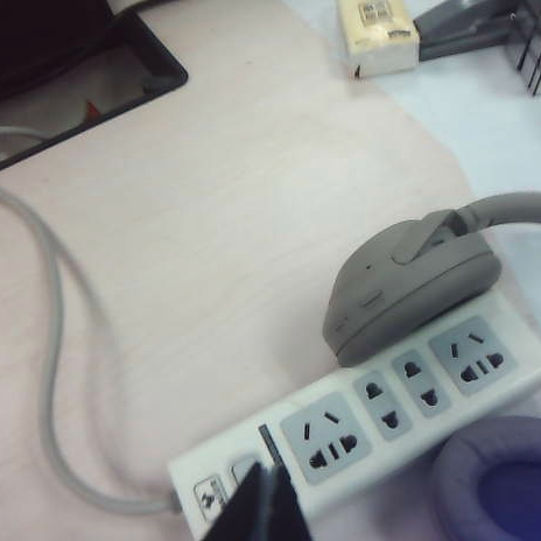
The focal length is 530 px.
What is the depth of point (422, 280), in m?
0.248
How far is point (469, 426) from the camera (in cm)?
25.3
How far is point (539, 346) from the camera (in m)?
0.275
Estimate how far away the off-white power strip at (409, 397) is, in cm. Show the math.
Real size ≈ 19.2 cm
Opposite edges: (187, 519), (532, 331)
Apparent size = √((532 − 187)² + (519 − 331)²) = 393 px
Distance = focal length × real size / apparent size = 530 × 19.2 / 393 = 25.9 cm
